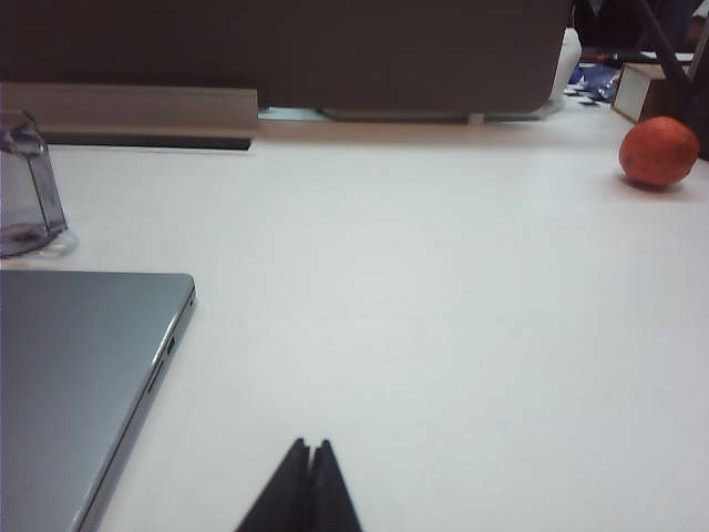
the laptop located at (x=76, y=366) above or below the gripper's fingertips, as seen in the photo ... Above
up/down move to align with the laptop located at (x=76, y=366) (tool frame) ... Down by 11 centimetres
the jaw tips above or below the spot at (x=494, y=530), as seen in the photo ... Above
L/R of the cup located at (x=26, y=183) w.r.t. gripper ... Left
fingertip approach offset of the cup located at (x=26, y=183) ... 30 centimetres
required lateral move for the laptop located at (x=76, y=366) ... Left
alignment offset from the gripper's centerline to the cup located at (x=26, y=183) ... Left by 26 centimetres, down by 7 centimetres
